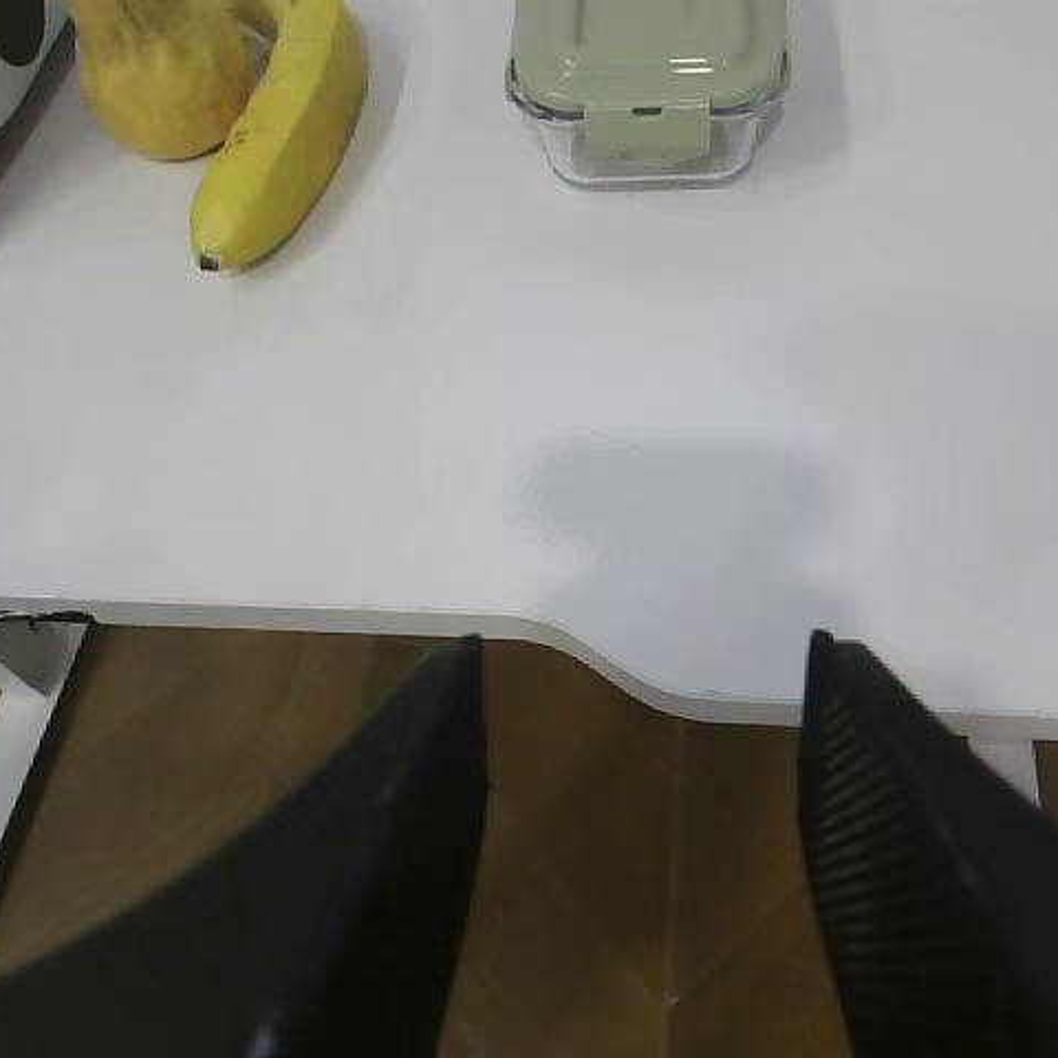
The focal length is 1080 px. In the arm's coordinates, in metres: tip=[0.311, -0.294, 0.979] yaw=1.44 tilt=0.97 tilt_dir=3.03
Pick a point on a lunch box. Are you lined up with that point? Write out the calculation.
Lunch box: pixel (649, 84)
Spot straight below the gripper: (656, 965)
Error right in the image ≈ 0.007 m
Error up in the image ≈ 0.287 m
Image right, in the arm's axes = (cos(yaw), sin(yaw)) = (cos(1.44), sin(1.44)) = (0.130, 0.991)
Image up, in the arm's axes = (-sin(yaw), cos(yaw)) = (-0.991, 0.130)
Move = error right × image right + error up × image up = 0.007 × (0.130, 0.991) + 0.287 × (-0.991, 0.130) = (-0.284, 0.044) m
New position = tip + move = (0.311, -0.294) + (-0.284, 0.044) = (0.027, -0.250) m
Distance to move = √((-0.284)² + 0.044²) = 0.287 m
Lined up (within 0.02 m)? 0.287 ≥ 0.02, so no
